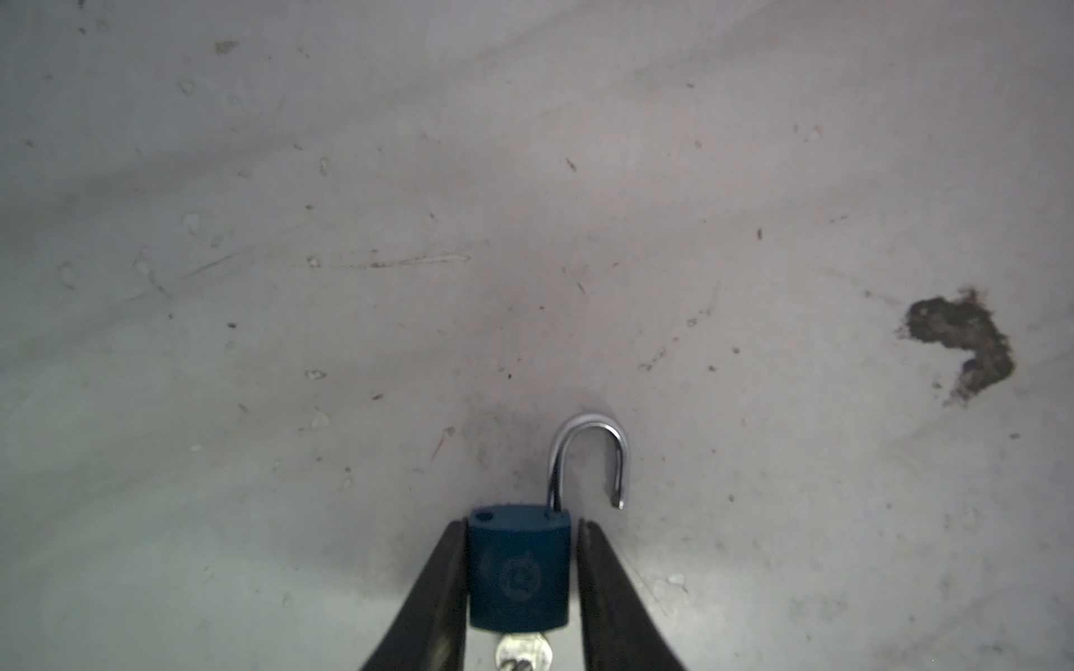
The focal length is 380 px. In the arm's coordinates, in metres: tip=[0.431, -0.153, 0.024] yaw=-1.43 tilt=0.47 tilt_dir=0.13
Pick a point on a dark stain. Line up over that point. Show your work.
Dark stain: pixel (956, 325)
Going straight down, the gripper lands at: (524, 549)
Gap right in the image ≈ 0.111 m
Gap up in the image ≈ 0.051 m
Image right, in the arm's axes = (cos(yaw), sin(yaw)) = (cos(-1.43), sin(-1.43)) = (0.140, -0.990)
Image up, in the arm's axes = (-sin(yaw), cos(yaw)) = (0.990, 0.140)
Move = gap right × image right + gap up × image up = 0.111 × (0.140, -0.990) + 0.051 × (0.990, 0.140) = (0.066, -0.103) m
Goal = tip + move = (0.431, -0.153) + (0.066, -0.103) = (0.497, -0.256) m
Length of the move = √(0.066² + (-0.103)²) = 0.122 m
Lined up already (within 0.02 m)? 0.122 ≥ 0.02, so no
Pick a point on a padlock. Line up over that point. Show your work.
Padlock: pixel (520, 537)
Going straight down, the gripper lands at: (524, 549)
Gap right in the image ≈ -0.001 m
Gap up in the image ≈ 0.006 m
Image right, in the arm's axes = (cos(yaw), sin(yaw)) = (cos(-1.43), sin(-1.43)) = (0.140, -0.990)
Image up, in the arm's axes = (-sin(yaw), cos(yaw)) = (0.990, 0.140)
Move = gap right × image right + gap up × image up = -0.001 × (0.140, -0.990) + 0.006 × (0.990, 0.140) = (0.006, 0.002) m
Goal = tip + move = (0.431, -0.153) + (0.006, 0.002) = (0.437, -0.151) m
Length of the move = √(0.006² + 0.002²) = 0.006 m
Lined up already (within 0.02 m)? 0.006 < 0.02, so yes
